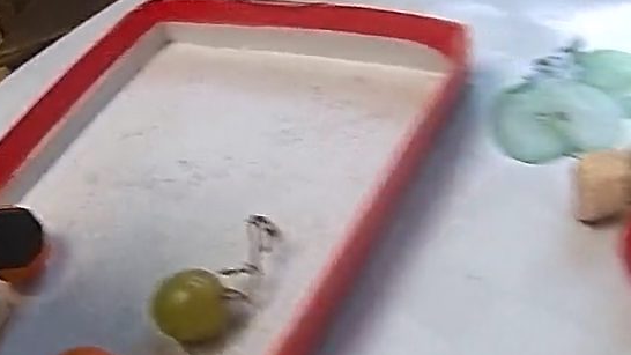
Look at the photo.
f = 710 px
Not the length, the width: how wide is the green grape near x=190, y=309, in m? Roughly 0.029 m.
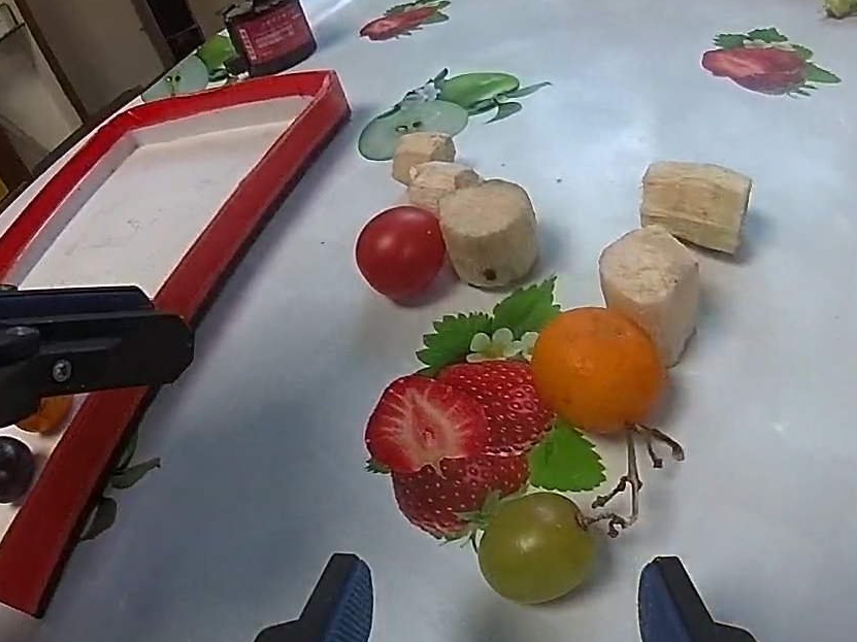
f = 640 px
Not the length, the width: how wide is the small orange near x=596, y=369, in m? Roughly 0.036 m.
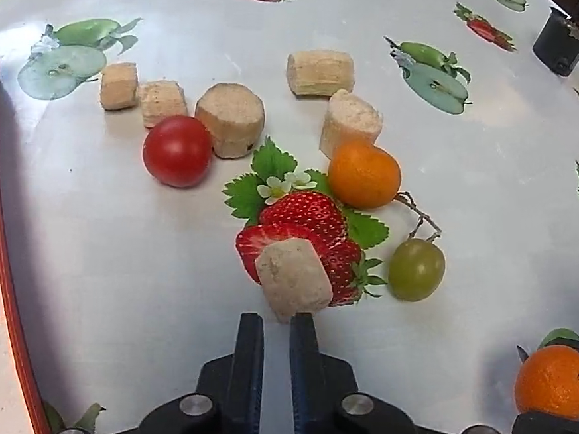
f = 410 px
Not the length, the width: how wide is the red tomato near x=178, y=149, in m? Roughly 0.031 m.
